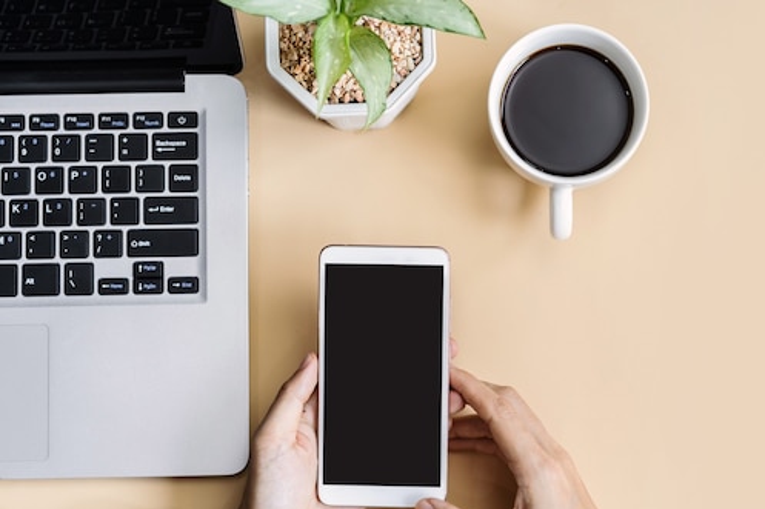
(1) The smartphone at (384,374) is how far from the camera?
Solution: around 76.1 cm
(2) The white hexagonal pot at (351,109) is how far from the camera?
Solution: around 73.9 cm
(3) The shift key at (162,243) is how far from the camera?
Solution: around 76.4 cm
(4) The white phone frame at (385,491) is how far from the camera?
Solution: around 76.1 cm
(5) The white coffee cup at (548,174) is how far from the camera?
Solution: around 74.8 cm
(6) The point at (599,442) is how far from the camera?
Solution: around 79.2 cm
